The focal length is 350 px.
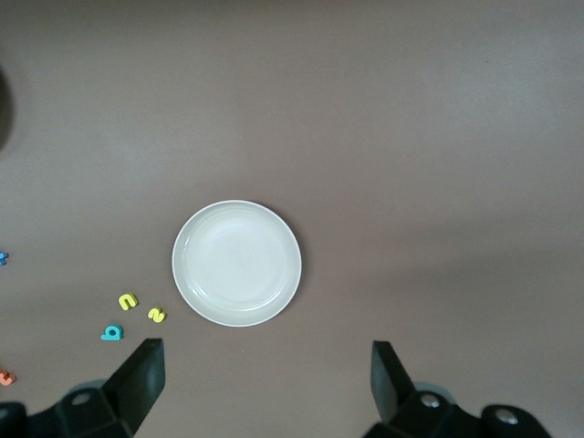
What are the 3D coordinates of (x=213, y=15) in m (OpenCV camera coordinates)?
(-0.118, -0.298, 0.510)

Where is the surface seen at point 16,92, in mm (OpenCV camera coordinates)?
(-421, -194, 531)

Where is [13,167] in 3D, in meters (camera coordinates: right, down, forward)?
(-0.439, -0.083, 0.546)

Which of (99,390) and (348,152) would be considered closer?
(99,390)

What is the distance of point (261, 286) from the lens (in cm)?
55.8

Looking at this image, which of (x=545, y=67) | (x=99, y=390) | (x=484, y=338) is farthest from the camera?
(x=484, y=338)

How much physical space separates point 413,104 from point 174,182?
0.379 meters

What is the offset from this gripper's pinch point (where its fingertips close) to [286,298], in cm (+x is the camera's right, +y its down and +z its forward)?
(0.0, 6.1, 38.1)

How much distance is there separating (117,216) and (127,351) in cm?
22.7

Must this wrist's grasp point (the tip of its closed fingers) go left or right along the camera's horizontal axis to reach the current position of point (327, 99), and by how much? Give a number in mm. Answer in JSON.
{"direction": "right", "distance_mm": 59}

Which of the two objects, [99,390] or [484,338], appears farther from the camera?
[484,338]

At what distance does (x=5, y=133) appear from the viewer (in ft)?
1.770

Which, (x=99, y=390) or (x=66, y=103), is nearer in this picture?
(x=99, y=390)

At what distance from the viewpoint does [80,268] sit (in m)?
0.566

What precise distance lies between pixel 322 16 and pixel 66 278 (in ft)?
1.870

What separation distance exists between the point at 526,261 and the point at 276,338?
41.2 centimetres

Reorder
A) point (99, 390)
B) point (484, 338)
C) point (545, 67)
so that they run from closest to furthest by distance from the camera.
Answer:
point (99, 390), point (545, 67), point (484, 338)

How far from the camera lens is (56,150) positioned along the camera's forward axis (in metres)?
0.541

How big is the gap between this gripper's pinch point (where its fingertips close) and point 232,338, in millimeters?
443

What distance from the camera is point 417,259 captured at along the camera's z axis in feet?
1.804

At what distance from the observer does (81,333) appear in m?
0.581

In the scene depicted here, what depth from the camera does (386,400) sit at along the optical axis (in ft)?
0.408

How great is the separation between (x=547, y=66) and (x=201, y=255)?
0.586 metres

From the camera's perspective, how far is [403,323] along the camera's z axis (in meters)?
0.564

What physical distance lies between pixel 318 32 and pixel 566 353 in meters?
0.633

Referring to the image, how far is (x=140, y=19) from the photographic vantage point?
1.683 ft

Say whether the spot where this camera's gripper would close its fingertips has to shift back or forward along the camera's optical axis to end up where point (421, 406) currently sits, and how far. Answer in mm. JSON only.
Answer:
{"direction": "back", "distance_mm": 62}
